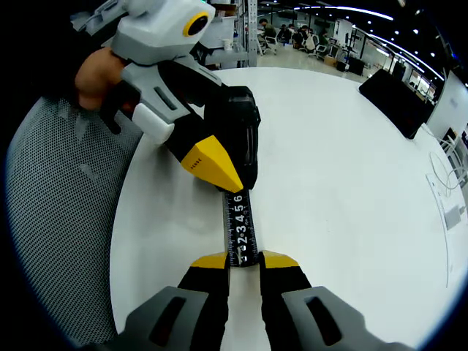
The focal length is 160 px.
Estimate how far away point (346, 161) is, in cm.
17.5
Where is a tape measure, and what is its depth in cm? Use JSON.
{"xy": [241, 243], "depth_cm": 11.8}
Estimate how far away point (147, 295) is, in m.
0.100
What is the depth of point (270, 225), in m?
0.138
